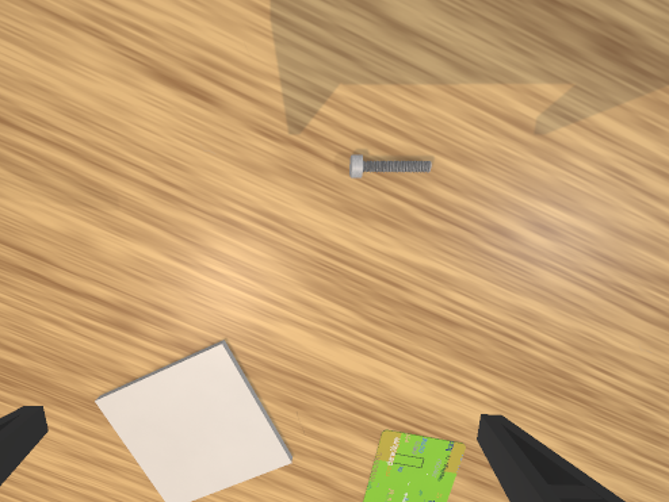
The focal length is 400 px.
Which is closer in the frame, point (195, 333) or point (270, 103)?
point (270, 103)

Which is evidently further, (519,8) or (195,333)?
(195,333)

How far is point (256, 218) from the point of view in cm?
21.7

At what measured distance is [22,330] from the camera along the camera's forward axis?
0.223 meters

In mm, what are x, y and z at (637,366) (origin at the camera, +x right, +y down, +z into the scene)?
(175, 68, 247)

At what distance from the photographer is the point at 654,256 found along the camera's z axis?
0.233 metres

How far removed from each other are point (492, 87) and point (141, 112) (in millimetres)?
177

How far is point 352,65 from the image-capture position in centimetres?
20.5

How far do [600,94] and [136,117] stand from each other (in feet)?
0.763

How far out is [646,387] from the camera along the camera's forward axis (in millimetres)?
250

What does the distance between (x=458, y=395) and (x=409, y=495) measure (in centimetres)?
7.9

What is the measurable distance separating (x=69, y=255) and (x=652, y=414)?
360 millimetres

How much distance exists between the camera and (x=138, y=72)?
0.199 metres

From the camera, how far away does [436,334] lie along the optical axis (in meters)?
0.237

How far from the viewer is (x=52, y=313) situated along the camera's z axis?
0.726 feet

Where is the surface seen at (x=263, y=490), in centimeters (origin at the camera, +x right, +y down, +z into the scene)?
(-4.9, 16.2, 25.4)

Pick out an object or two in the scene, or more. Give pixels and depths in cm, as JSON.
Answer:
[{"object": "card", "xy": [409, 487], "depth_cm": 25.7}, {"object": "tile", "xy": [195, 426], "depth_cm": 23.5}, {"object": "bolt", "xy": [385, 167], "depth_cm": 20.8}]
